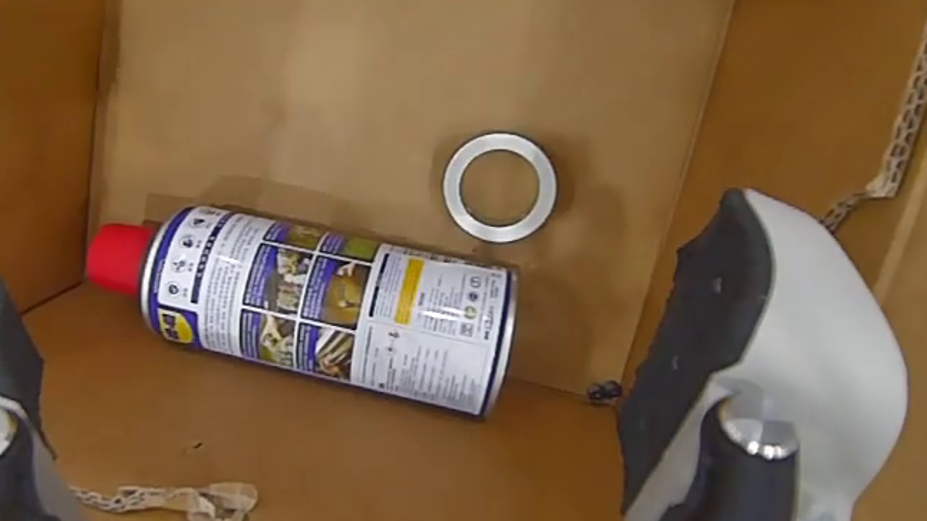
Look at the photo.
> Check the length of the spray can.
approximately 7.5 inches
> Before I pick it up, is the spray can wider than 4 inches?
no
> camera to the spray can distance pls
approximately 10.9 inches
